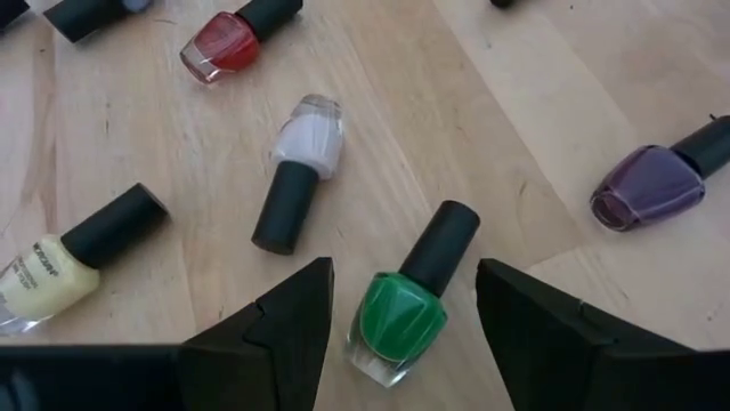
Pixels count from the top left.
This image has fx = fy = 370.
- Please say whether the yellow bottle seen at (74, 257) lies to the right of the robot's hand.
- nope
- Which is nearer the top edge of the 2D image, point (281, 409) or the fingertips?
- the fingertips
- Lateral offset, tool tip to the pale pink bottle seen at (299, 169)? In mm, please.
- left: 35 millimetres
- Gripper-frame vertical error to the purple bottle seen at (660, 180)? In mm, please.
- up: 20 millimetres
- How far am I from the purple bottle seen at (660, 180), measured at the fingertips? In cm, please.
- approx. 9.5 centimetres
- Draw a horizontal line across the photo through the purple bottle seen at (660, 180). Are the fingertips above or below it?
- below
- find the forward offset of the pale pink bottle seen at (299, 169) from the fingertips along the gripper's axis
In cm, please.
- approx. 3.4 centimetres
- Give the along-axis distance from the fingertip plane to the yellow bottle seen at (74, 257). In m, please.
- approx. 0.015 metres
